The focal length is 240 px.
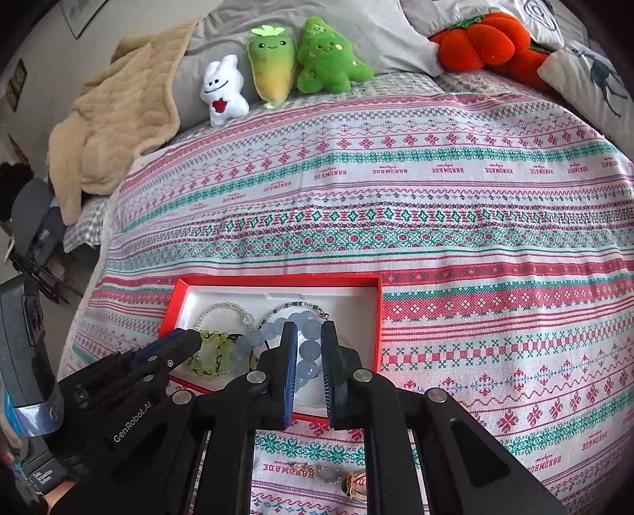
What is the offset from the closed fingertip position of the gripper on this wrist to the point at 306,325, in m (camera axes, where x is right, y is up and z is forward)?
(-0.004, -0.004, 0.035)

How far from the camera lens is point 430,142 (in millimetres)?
254

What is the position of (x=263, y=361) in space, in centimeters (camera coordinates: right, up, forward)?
(-1.8, -3.6, 8.9)

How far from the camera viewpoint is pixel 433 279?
191 mm

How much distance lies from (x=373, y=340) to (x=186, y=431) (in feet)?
0.402

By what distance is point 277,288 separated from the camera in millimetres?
187

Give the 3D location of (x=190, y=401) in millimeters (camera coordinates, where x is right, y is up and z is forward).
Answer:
(-38, -42, 62)

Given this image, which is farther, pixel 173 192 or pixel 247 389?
pixel 173 192

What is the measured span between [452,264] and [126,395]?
0.832 feet

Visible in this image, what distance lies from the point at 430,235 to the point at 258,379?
0.644 ft

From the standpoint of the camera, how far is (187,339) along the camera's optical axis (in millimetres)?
160

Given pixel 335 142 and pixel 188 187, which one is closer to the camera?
pixel 335 142

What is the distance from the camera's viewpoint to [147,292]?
0.916 feet

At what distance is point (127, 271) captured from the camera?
0.342 meters

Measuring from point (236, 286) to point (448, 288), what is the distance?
0.591 ft

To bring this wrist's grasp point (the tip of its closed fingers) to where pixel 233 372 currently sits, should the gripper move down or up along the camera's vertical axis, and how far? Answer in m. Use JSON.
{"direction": "down", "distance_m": 0.042}

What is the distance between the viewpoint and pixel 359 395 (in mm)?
69

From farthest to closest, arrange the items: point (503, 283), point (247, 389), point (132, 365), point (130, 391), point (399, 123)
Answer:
point (399, 123), point (503, 283), point (132, 365), point (130, 391), point (247, 389)

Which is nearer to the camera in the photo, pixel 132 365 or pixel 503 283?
pixel 132 365

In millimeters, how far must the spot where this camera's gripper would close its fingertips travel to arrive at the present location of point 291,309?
53

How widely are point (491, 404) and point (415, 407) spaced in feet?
0.420

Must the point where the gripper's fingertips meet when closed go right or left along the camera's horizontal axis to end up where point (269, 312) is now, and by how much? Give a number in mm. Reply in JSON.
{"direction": "left", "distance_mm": 33}

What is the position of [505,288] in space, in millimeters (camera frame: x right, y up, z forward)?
(165, -18, 157)

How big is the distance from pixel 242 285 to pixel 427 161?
0.252 meters

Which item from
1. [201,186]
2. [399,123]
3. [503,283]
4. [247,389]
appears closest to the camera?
[247,389]

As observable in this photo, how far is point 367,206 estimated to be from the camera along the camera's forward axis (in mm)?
244

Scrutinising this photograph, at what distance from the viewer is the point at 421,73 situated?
45.6 centimetres
